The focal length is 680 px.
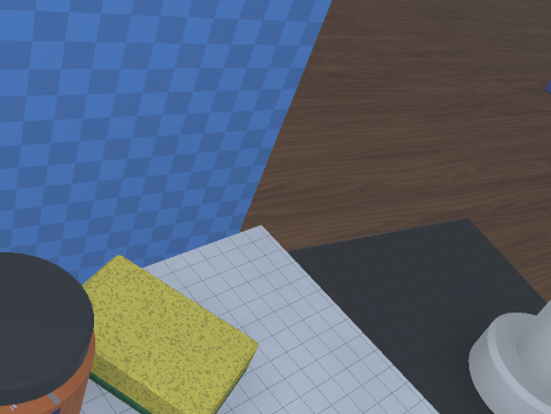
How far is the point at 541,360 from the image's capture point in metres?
0.458

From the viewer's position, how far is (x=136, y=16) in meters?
0.681

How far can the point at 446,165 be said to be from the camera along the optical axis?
234.7 centimetres

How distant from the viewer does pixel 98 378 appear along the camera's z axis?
1.277 feet

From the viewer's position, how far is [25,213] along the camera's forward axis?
791 mm

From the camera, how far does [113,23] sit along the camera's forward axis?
674 mm

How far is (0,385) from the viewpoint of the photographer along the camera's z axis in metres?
0.265

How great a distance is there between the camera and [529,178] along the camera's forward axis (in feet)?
8.115
